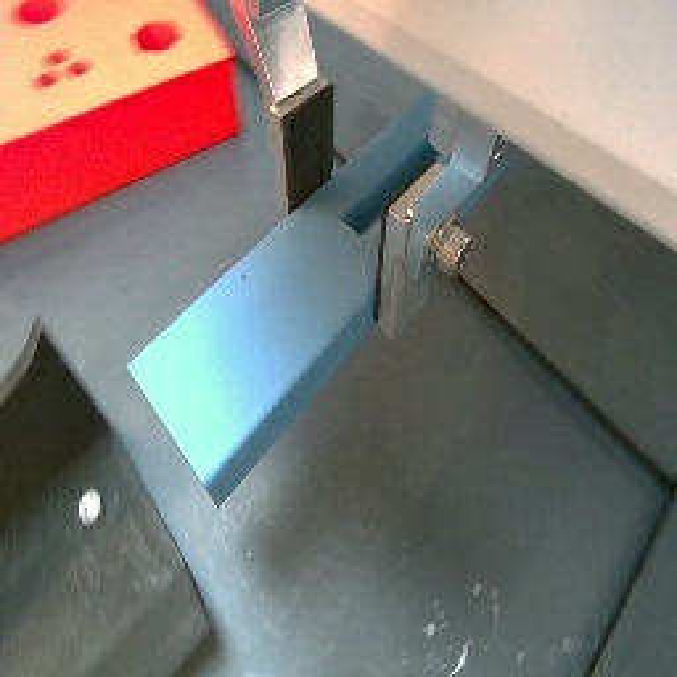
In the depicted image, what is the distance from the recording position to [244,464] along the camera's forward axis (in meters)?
0.12

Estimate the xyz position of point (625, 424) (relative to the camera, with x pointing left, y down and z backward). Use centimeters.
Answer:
(-16.2, 3.6, -22.5)

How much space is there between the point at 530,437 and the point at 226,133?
272 mm

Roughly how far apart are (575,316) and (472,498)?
10.0 cm

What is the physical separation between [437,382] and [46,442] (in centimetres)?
20.3

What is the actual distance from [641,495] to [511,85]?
8.95 inches

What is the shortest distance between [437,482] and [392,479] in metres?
0.02

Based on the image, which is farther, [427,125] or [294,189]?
[427,125]

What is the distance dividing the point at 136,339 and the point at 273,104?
16.2cm

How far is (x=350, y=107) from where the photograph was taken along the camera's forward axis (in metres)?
0.31

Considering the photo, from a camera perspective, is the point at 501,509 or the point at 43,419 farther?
the point at 501,509

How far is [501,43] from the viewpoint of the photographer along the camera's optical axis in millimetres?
64

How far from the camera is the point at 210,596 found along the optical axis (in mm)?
192

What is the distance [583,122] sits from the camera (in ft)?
0.20

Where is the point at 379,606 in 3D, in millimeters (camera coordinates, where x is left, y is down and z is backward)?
(-23, 95, -193)

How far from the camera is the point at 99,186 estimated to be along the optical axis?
29.2cm

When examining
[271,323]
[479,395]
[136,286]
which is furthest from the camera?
[136,286]

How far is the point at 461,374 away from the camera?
0.25m

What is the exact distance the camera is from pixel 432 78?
0.08 metres

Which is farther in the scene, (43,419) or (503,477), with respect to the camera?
(503,477)

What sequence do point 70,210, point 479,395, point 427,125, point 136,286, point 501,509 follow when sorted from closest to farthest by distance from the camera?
point 427,125 → point 501,509 → point 479,395 → point 136,286 → point 70,210

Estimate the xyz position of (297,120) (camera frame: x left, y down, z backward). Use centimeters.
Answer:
(1.1, -5.4, -13.6)

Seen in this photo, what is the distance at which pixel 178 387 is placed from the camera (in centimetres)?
12.0
